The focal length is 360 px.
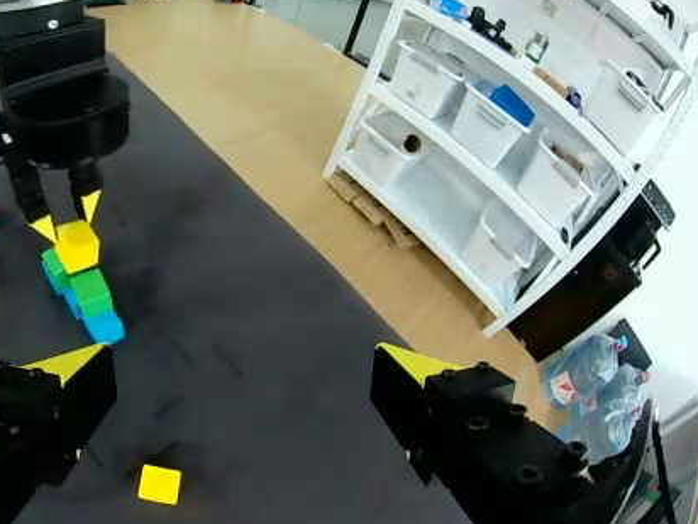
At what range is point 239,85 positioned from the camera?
1949 mm

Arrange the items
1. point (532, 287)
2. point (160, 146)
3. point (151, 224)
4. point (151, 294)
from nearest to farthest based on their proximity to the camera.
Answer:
point (151, 294) → point (151, 224) → point (160, 146) → point (532, 287)

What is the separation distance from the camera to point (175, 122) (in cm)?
49.7

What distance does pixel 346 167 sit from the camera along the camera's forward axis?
162.8 centimetres

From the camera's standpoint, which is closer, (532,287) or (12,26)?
(12,26)

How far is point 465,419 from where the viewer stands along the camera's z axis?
0.072 meters

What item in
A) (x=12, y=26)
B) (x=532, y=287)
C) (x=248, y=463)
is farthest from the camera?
(x=532, y=287)

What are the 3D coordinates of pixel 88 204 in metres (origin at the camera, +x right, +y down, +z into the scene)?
(-0.209, -0.044, 0.233)

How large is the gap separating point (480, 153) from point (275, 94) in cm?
138.8

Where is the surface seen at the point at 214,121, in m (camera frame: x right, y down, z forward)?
(-0.673, -0.727, 1.648)

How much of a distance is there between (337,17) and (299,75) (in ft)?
3.539

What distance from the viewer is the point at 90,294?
24.3cm

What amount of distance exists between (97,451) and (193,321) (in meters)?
0.166

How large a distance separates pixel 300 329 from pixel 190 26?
9.969ft

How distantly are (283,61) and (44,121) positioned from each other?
106.51 inches

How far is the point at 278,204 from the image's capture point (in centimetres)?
147.7

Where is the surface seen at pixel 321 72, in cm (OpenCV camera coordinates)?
(-15.6, -145.7, 249.7)

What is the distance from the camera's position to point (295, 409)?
327 mm

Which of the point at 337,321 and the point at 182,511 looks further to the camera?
the point at 337,321

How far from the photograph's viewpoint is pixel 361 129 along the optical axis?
153.7cm

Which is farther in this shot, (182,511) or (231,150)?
(231,150)

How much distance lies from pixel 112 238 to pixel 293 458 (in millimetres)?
309

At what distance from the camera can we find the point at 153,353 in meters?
0.295
